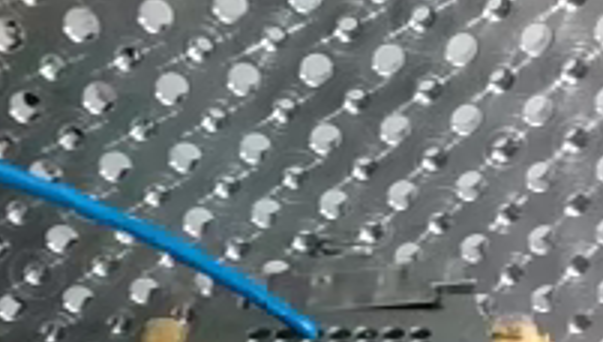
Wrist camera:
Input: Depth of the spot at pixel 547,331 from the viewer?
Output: 0.283 meters
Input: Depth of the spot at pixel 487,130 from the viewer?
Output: 0.262 meters
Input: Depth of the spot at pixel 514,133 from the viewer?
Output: 0.262 meters
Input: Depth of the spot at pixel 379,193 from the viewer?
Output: 0.268 meters
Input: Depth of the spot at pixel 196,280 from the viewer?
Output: 0.269 meters
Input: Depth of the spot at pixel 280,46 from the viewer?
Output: 0.254 meters
